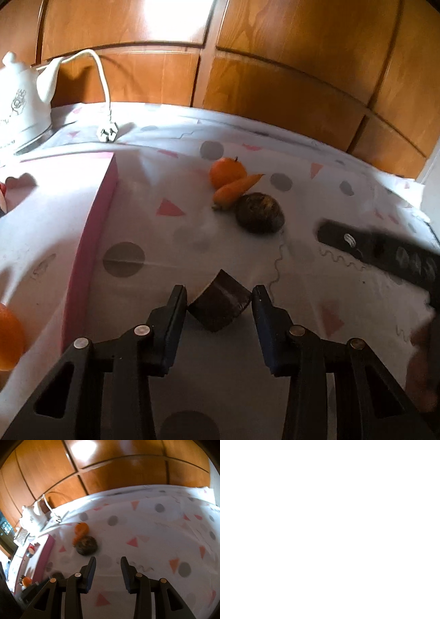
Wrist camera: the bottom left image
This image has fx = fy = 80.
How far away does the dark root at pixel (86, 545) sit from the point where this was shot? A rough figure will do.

0.16m

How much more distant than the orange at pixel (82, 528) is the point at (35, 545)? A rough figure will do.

0.07m

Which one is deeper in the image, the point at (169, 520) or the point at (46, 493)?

The point at (46, 493)

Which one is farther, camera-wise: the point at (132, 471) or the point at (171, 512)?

The point at (132, 471)

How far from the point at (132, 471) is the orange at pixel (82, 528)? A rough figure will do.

0.29m

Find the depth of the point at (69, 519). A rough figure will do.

0.29m

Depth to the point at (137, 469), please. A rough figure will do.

0.25m

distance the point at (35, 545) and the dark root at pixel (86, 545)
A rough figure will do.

0.29m

